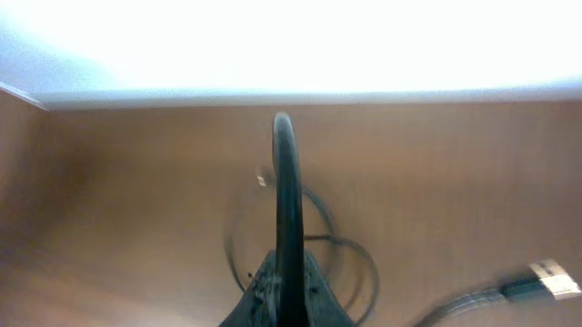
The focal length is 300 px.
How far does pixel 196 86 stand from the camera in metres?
0.62

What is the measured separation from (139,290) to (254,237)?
24.3cm

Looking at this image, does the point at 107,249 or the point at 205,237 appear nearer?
the point at 205,237

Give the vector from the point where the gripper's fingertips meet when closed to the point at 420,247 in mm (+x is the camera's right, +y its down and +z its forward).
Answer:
(184, 84, 316)

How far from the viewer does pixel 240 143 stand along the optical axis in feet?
1.82

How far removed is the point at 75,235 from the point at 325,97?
0.59m

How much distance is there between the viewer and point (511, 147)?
1.344 ft

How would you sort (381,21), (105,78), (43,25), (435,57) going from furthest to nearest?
(105,78), (43,25), (435,57), (381,21)

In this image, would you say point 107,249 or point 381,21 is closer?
point 381,21

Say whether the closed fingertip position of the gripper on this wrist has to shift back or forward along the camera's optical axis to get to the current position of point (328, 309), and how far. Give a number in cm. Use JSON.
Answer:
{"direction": "back", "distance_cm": 3.4}

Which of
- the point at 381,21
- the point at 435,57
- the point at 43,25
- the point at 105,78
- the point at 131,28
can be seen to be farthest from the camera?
the point at 105,78

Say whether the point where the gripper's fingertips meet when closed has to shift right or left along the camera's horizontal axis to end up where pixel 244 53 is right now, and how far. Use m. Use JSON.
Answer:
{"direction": "left", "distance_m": 0.073}

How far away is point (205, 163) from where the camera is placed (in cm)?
56.8

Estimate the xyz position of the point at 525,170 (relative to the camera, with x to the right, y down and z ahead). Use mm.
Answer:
(321, 11, 397)

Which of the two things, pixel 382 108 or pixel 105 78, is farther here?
pixel 105 78

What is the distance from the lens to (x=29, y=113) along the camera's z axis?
0.80 meters

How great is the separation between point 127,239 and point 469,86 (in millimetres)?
663

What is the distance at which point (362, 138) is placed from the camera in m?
0.48

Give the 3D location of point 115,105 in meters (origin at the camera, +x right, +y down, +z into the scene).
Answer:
(-0.411, -0.134, 0.698)

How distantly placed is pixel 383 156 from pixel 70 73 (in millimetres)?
693

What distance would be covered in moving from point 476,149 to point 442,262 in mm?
168

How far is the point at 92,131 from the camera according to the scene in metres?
0.70

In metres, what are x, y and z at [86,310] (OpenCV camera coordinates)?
(-0.385, 0.283, 0.558)

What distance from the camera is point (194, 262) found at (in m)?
0.52

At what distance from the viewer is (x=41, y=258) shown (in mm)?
633

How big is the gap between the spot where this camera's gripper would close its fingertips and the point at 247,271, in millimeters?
416

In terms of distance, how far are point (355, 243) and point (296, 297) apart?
0.40 m
